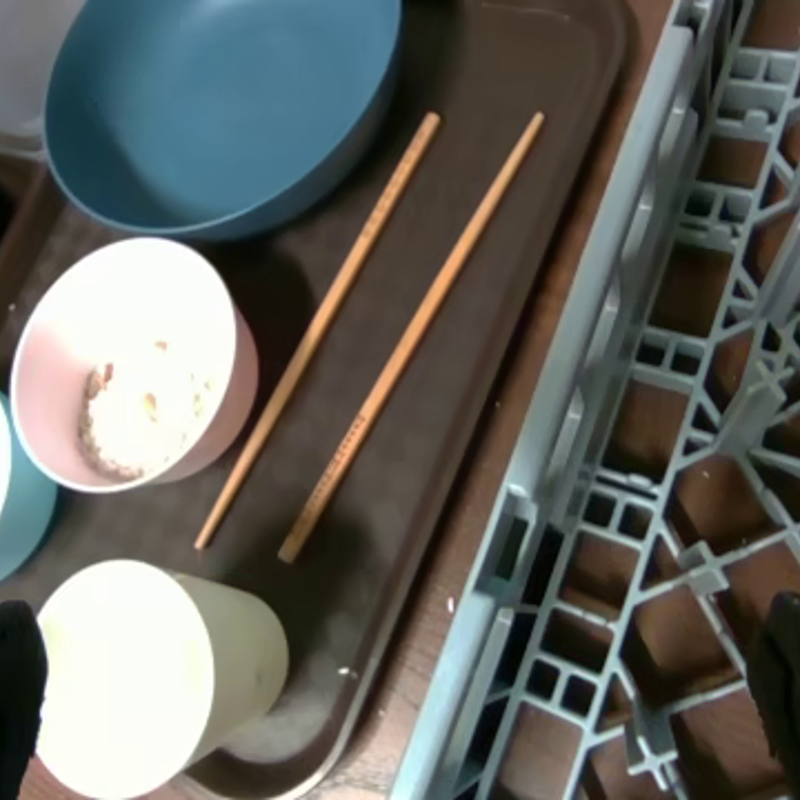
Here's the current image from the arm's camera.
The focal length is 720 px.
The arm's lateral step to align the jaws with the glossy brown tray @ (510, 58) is 59mm to the right.
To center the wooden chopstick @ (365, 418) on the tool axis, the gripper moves 11mm to the left and 72mm down.
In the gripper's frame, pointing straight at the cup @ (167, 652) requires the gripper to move down.
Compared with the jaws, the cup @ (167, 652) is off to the left.
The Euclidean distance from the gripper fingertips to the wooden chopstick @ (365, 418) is 231mm.
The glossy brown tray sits 358mm from the camera.
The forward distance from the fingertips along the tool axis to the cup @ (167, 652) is 108mm.
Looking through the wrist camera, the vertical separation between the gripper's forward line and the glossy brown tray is 76mm up.
